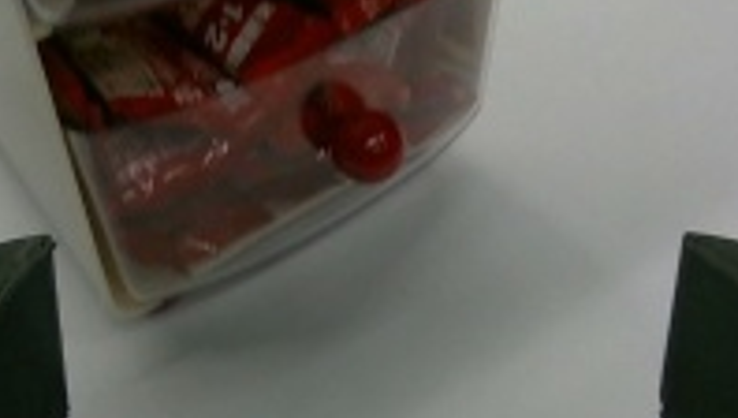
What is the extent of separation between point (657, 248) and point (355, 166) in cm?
10.7

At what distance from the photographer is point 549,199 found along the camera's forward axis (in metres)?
0.257

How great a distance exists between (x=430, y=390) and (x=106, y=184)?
0.098 m

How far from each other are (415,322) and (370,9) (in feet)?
0.283

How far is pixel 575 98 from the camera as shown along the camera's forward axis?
290mm

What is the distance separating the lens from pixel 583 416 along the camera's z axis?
0.208m

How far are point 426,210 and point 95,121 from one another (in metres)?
0.121

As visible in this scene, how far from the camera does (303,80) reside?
0.616 ft

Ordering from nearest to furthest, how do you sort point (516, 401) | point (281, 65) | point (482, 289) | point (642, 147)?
point (281, 65)
point (516, 401)
point (482, 289)
point (642, 147)

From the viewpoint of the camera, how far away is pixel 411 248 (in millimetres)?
242

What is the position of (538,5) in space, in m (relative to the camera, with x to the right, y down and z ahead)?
(0.066, -0.080, 0.327)

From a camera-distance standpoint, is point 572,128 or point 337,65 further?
point 572,128

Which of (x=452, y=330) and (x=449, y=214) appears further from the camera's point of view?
(x=449, y=214)

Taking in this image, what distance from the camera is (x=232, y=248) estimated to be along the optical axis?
0.685ft

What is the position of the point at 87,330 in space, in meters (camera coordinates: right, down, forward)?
(-0.078, 0.034, 0.219)

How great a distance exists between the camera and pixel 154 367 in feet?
0.695

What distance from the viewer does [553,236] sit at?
0.810 ft

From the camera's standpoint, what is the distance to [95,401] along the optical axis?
204 millimetres

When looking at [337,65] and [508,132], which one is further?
[508,132]

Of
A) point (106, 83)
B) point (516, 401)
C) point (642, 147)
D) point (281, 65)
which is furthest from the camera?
point (642, 147)

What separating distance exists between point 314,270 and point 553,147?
0.304ft

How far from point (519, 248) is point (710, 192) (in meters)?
0.066

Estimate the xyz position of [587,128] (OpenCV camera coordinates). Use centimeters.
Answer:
(7.2, -2.7, 27.9)
